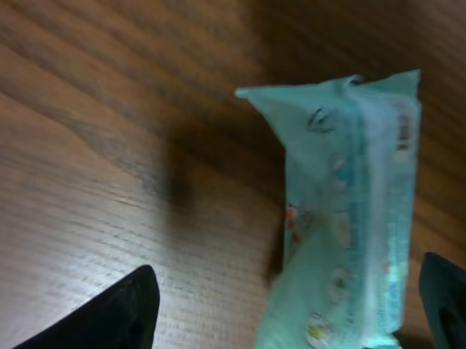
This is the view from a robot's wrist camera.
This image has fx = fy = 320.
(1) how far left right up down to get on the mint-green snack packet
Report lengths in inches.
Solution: 0.8 inches to the right, 1.8 inches up.
